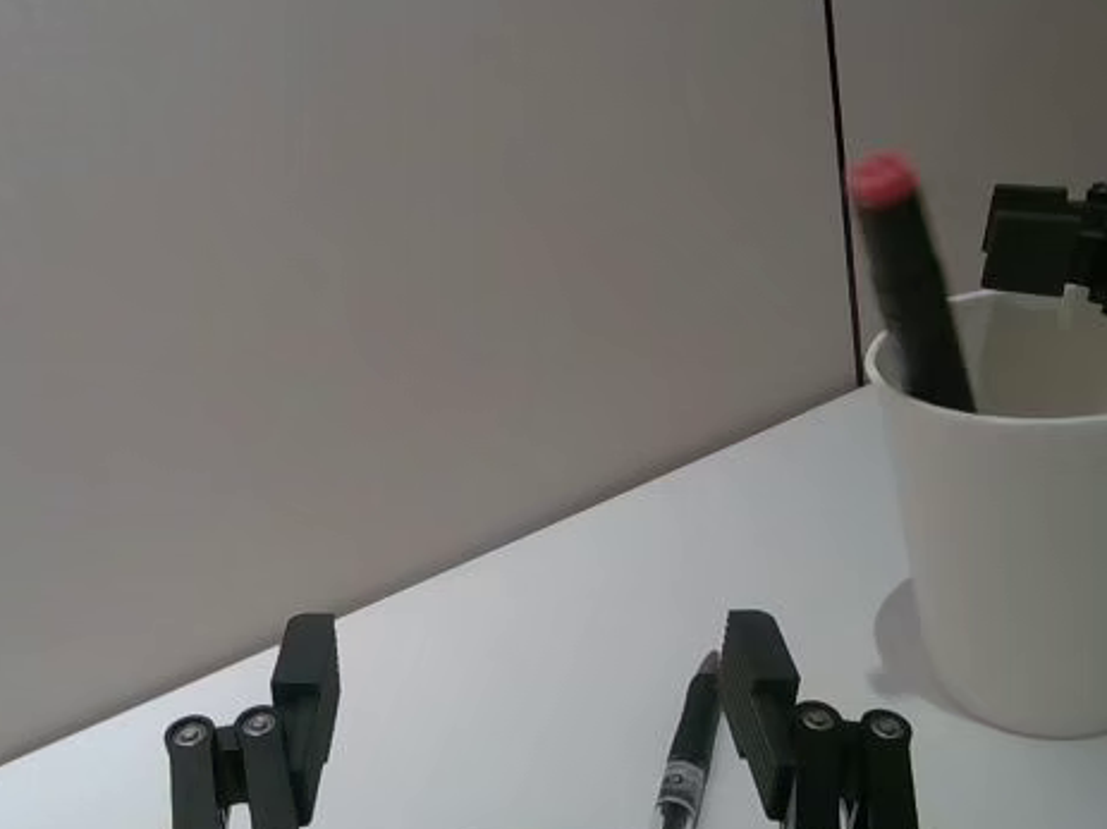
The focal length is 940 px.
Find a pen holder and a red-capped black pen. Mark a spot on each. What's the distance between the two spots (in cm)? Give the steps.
Pen holder: at (1043, 522), depth ≈ 22.9 cm
Red-capped black pen: at (909, 271), depth ≈ 23.5 cm
Gap across the image ≈ 7.0 cm
Depth gap = 23.5 - 22.9 = 0.6 cm
Distance = sqrt(gap across the image^2 + depth gap^2) = sqrt(7.0^2 + 0.6^2) = 7.0 cm
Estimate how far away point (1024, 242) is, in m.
0.220
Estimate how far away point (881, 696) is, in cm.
30.7
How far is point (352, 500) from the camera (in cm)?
41.4
